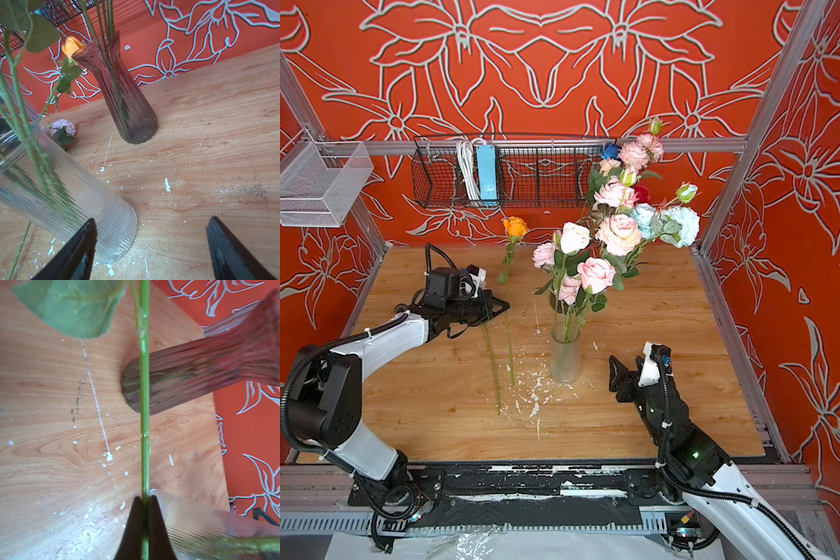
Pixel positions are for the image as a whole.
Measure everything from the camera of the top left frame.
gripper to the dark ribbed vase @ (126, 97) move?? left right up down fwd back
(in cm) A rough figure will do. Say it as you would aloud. five centimetres left, one centimetre up, twenty-seven centimetres forward
